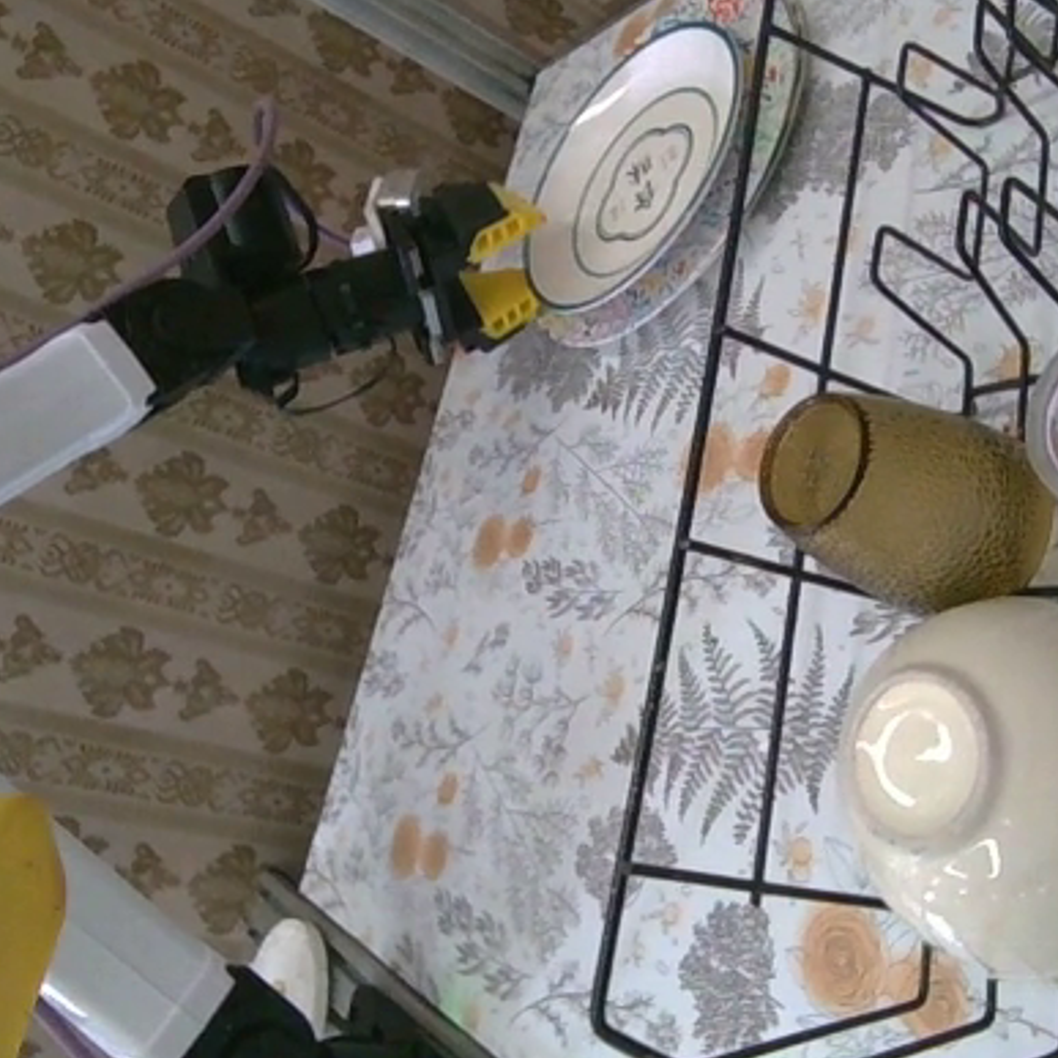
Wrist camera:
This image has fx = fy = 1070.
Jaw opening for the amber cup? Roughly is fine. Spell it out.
Sixty-six millimetres
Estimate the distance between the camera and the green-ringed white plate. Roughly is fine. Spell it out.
Six hundred eighty-nine millimetres
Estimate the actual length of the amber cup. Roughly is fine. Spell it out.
Ninety-eight millimetres
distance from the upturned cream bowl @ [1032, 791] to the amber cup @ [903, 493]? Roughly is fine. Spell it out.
Ninety-six millimetres
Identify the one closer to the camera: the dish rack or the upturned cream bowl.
The upturned cream bowl
